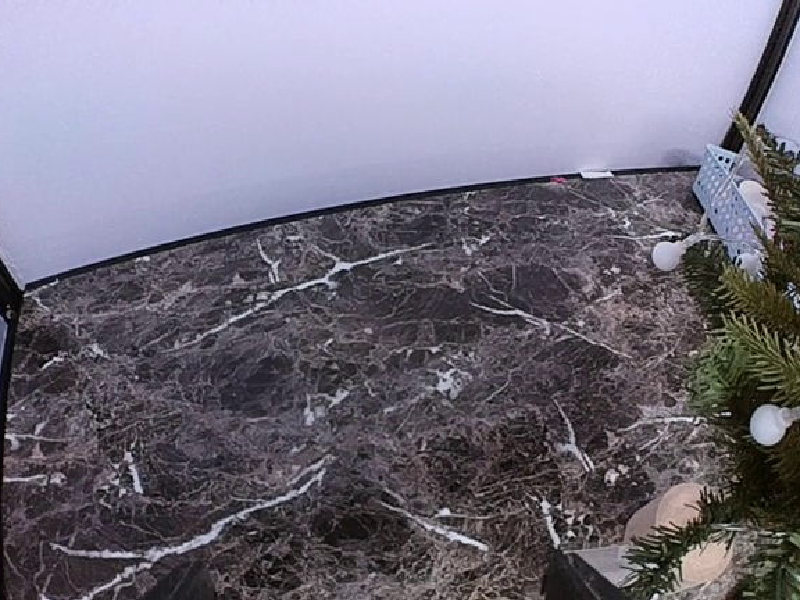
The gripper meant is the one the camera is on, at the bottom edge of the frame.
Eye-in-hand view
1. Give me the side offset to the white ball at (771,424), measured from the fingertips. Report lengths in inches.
right by 5.7
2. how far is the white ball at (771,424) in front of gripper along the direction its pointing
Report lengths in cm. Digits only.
4.2
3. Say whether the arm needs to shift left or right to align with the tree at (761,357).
right
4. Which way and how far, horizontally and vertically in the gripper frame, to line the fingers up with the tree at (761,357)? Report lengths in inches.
right by 5.6, then up by 1.0
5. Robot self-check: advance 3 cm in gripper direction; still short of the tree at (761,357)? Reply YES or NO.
YES
